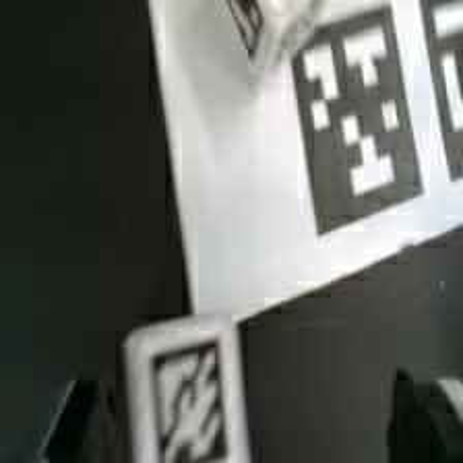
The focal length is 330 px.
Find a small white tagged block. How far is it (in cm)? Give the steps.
Pixel: (184, 385)
Edges: (128, 397), (241, 388)
Apparent span = sqrt((241 - 128)^2 + (397 - 388)^2) = 113 px
Real span ≈ 3.1 cm
Depth = focal length * real span / apparent span = 330 * 3.1 / 113 = 9.1 cm
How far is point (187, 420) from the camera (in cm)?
8.9
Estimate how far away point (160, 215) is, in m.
0.121
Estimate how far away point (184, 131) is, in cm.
12.4
